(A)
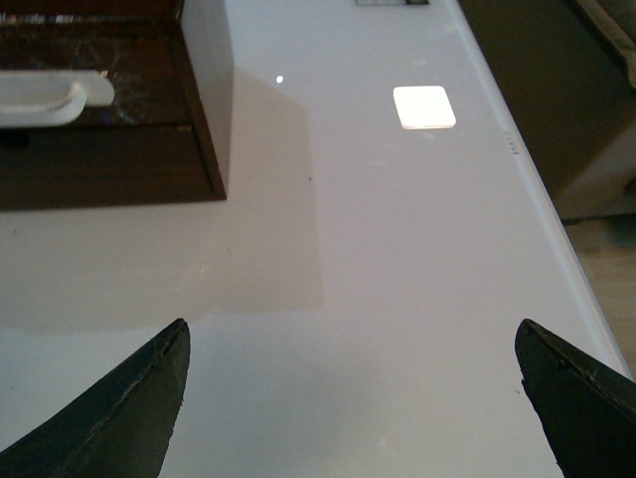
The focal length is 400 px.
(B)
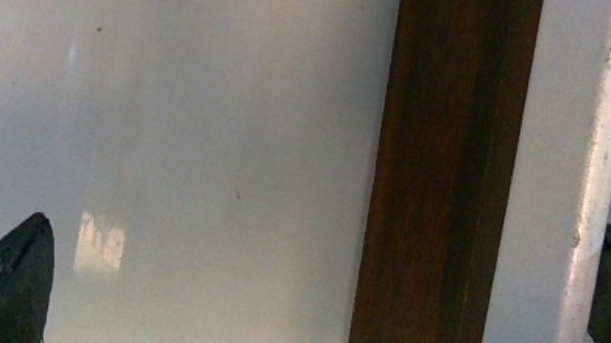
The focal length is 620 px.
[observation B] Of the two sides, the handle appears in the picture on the right.
